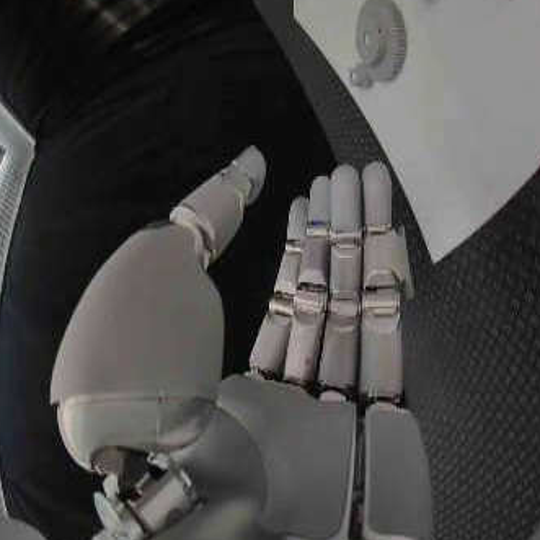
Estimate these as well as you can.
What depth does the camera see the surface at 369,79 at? approximately 17.6 cm
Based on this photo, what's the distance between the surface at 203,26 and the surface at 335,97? approximately 127.4 cm
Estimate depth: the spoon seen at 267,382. not in this picture
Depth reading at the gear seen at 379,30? approximately 12.7 cm
